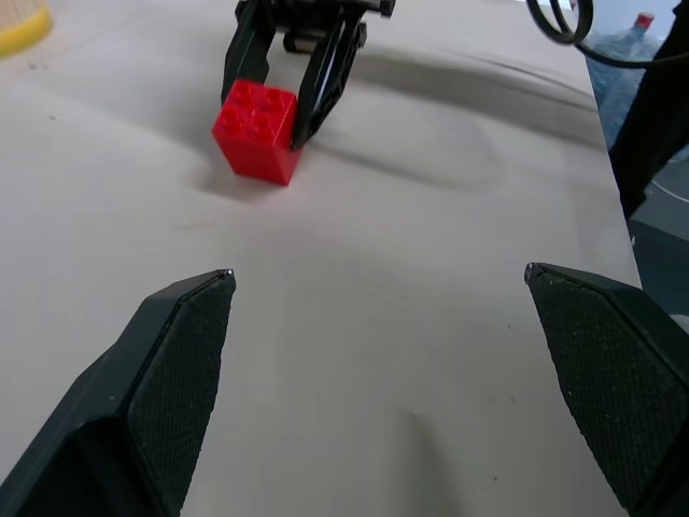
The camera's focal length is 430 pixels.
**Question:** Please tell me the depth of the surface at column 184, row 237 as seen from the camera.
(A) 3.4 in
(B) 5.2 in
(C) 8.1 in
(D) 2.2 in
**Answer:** (C)

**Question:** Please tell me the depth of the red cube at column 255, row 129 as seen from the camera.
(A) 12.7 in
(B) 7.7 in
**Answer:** (B)

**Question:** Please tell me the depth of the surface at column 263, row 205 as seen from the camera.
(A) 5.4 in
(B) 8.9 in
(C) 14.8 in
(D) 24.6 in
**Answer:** (B)

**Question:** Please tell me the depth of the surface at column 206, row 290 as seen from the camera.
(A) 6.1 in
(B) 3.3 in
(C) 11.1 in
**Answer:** (B)

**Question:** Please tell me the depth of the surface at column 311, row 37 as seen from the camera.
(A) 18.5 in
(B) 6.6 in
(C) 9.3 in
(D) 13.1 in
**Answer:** (C)

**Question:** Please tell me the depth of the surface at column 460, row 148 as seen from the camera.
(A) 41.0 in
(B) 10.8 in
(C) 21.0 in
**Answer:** (B)

